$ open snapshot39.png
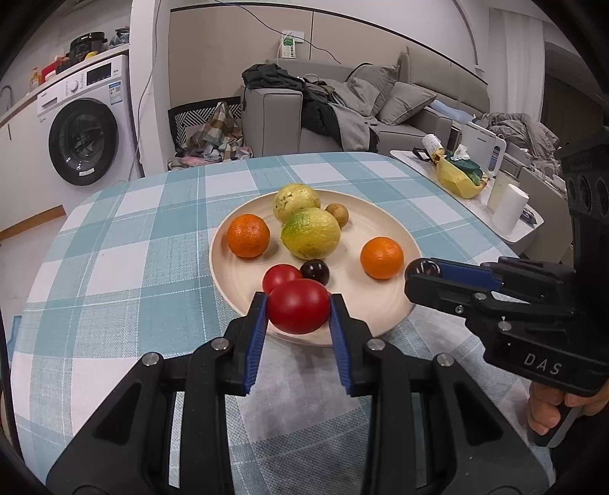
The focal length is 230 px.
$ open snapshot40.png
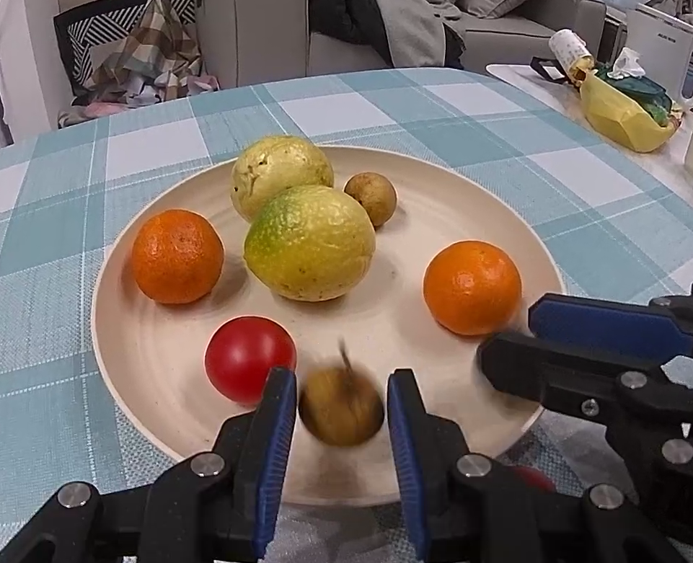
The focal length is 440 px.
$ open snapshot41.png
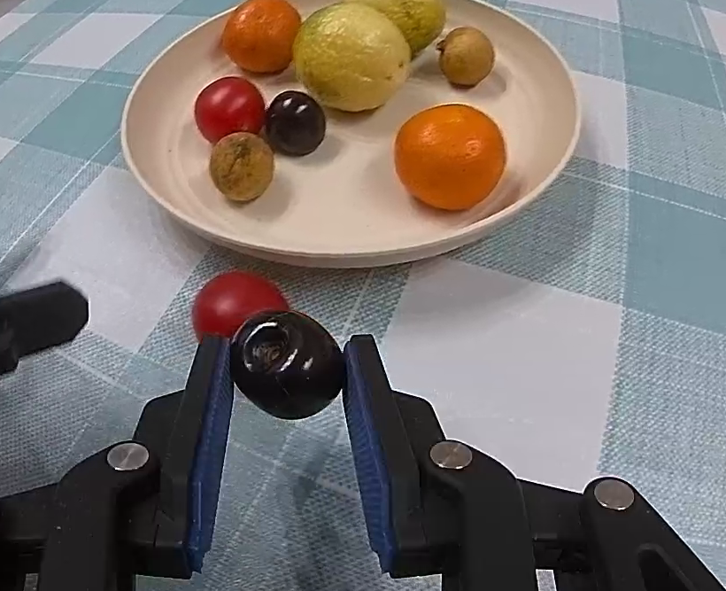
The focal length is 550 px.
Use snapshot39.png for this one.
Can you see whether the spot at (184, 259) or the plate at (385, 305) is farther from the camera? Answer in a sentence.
Between the spot at (184, 259) and the plate at (385, 305), the greater distance from the camera belongs to the spot at (184, 259).
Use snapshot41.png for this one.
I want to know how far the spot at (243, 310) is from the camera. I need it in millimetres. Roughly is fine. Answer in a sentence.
The depth of the spot at (243, 310) is 160 millimetres.
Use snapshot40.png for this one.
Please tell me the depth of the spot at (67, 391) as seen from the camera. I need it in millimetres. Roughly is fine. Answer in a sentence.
The camera sees the spot at (67, 391) at a depth of 175 millimetres.
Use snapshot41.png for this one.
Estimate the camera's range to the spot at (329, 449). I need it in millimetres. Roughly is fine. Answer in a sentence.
The spot at (329, 449) has a depth from the camera of 160 millimetres.
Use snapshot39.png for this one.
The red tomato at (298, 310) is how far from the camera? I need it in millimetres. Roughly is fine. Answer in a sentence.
The estimated depth of the red tomato at (298, 310) from the camera is 109 millimetres.
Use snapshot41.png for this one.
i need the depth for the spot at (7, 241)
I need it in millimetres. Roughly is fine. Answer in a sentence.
Along the camera's viewing axis, the spot at (7, 241) is 212 millimetres out.
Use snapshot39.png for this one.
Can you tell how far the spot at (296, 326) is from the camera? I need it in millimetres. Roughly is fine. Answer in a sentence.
The spot at (296, 326) appears at a camera distance of 110 millimetres.
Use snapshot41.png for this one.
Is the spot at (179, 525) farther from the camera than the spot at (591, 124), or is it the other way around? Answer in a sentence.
Comparing how far the spot at (179, 525) and the spot at (591, 124) are from the camera, the farther is the spot at (591, 124).
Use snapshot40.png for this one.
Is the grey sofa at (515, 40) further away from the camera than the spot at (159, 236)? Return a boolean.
true
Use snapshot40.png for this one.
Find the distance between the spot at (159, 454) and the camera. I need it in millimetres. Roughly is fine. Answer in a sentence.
The z-distance from the camera to the spot at (159, 454) is 160 millimetres.
